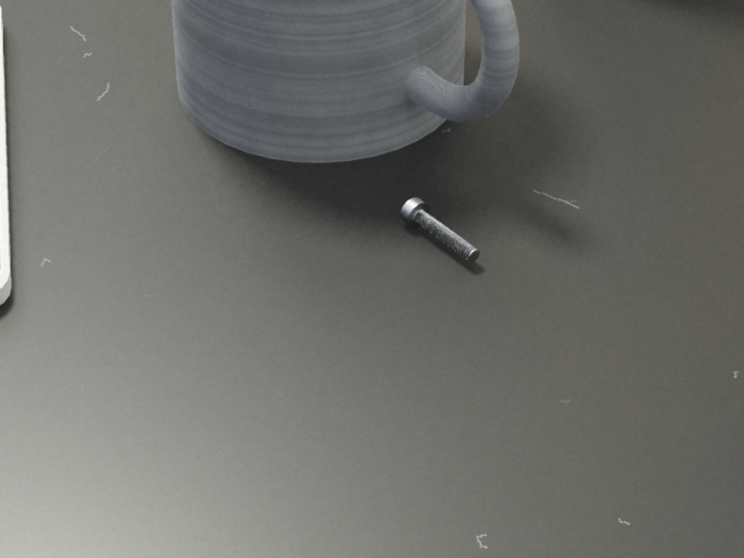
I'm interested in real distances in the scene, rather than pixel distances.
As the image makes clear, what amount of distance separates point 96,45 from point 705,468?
0.25 meters

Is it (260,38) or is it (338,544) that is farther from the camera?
(260,38)

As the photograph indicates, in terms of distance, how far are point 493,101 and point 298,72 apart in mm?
55

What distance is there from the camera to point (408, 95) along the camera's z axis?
2.043 ft

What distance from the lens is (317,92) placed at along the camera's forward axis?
61.4 centimetres

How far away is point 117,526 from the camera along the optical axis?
1.695 ft

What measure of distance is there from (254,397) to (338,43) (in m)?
0.11

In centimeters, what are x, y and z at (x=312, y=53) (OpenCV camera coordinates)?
(-1.6, -6.1, 60.6)

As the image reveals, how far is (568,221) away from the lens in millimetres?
607

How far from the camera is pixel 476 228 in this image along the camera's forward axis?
605 millimetres

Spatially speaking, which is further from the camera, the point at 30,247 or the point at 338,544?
the point at 30,247

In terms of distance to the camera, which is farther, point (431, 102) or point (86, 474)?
point (431, 102)

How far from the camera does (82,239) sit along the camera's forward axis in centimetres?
60.1

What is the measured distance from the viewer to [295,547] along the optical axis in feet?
1.68

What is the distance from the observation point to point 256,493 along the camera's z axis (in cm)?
52.5

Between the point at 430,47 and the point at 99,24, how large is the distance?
120 mm

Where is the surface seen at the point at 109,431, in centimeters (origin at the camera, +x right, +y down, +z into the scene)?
(-6.4, 3.7, 54.2)

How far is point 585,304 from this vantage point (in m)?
0.58

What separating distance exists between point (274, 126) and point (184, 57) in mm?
35

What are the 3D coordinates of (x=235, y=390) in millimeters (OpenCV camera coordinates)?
(-34, 28, 553)

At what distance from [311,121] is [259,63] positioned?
0.02 meters
